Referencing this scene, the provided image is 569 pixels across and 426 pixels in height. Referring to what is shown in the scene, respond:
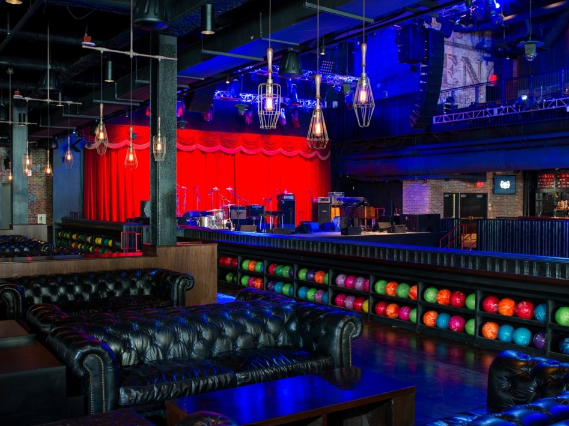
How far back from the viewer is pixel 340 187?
20.3 metres

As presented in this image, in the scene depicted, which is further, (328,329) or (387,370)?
(387,370)

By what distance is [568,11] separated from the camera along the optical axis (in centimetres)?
1828

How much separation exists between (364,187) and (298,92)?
432cm

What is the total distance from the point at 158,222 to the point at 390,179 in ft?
40.7

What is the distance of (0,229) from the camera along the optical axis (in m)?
13.1

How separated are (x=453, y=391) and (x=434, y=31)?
30.1ft

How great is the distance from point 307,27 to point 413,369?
12.3 feet

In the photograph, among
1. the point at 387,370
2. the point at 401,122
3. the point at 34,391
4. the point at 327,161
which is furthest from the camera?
the point at 327,161

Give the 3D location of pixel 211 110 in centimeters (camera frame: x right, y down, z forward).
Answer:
(-198, -280, 1634)

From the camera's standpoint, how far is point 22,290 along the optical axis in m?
5.37

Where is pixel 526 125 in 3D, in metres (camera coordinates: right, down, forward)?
(5.79, -2.10, 14.23)

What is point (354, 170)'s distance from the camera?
1909 centimetres

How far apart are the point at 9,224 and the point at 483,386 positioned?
1608cm

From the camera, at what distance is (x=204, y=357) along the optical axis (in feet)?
13.6

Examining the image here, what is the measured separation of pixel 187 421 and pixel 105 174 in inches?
604

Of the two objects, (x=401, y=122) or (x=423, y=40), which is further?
(x=401, y=122)

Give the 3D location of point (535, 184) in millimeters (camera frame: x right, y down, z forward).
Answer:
(8433, -958, 19969)

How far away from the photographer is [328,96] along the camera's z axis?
17.2m

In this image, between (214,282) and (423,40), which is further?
(423,40)

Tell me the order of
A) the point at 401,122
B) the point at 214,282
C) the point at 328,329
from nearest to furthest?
1. the point at 328,329
2. the point at 214,282
3. the point at 401,122

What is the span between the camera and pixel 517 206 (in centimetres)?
2017

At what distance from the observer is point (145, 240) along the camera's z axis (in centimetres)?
833
